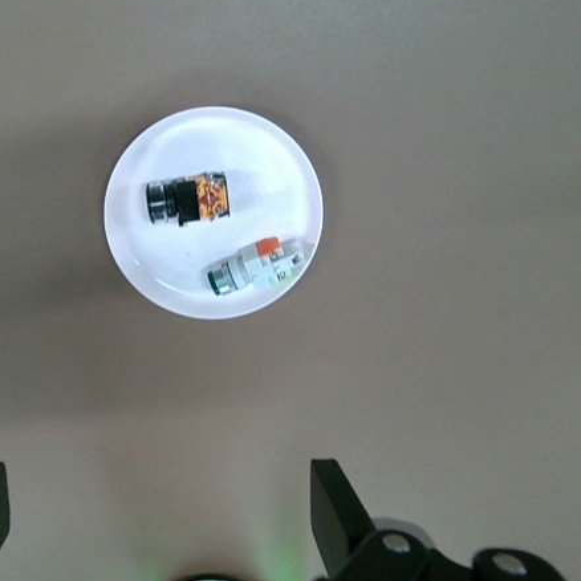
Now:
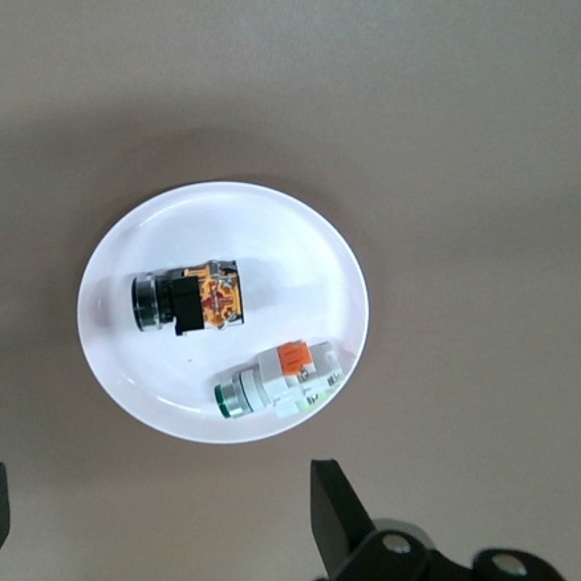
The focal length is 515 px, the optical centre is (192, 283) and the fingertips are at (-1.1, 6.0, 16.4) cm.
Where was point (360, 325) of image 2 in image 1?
[317, 222]
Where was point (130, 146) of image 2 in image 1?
[144, 82]
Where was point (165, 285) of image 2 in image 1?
[170, 188]
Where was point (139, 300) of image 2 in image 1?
[152, 199]
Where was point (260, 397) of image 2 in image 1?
[242, 275]
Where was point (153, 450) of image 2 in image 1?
[159, 331]
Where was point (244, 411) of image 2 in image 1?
[230, 288]
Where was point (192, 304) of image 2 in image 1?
[191, 201]
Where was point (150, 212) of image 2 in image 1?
[158, 134]
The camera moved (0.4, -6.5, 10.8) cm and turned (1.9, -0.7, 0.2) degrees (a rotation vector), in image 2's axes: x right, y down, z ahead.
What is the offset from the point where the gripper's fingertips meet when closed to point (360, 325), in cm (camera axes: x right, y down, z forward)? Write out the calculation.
Same point in image 1: (317, 222)
Lens distortion: small
Without the rotation = (317, 222) rotated by (-1.9, 0.7, -0.2) degrees = (323, 239)
Parallax in y = 239 − 325 = -86 px
Pixels from centre = 239 − 283 = -44 px
Depth = (focal length × move down − pixels from centre × move ahead) ÷ parallax = (515 × (-6.5) − (-44) × 10.8) ÷ (-86) = (-3347.5 − (-475.2)) ÷ (-86) = -2872.3 ÷ (-86) = 33.4 cm
Right of the camera = (x − centre x) × depth ÷ focal length = (360 − 192) × 33.4 ÷ 515 = 10.9 cm
Down from the camera = (y − centre y) × depth ÷ focal length = (325 − 283) × 33.4 ÷ 515 = 2.7 cm
From the fingertips = (right, down, depth) − fingertips = (10.9, 2.7, 33.4) − (-1.1, 6.0, 16.4) = (12.0, -3.3, 17.0) cm
Between the fingers? no
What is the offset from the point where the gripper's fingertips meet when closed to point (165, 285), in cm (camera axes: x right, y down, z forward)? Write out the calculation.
Same point in image 1: (170, 188)
Lens distortion: small
Without the rotation = (170, 188) rotated by (-1.9, 0.7, -0.2) degrees = (176, 206)
Parallax in y = 206 − 285 = -79 px
Pixels from centre = 206 − 283 = -77 px
Depth = (focal length × move down − pixels from centre × move ahead) ÷ parallax = (515 × (-6.5) − (-77) × 10.8) ÷ (-79) = (-3347.5 − (-831.6)) ÷ (-79) = -2515.9 ÷ (-79) = 31.8 cm
Right of the camera = (x − centre x) × depth ÷ focal length = (165 − 192) × 31.8 ÷ 515 = -1.7 cm
Down from the camera = (y − centre y) × depth ÷ focal length = (285 − 283) × 31.8 ÷ 515 = 0.1 cm
From the fingertips = (right, down, depth) − fingertips = (-1.7, 0.1, 31.8) − (-1.1, 6.0, 16.4) = (-0.6, -5.9, 15.4) cm
Between the fingers? no
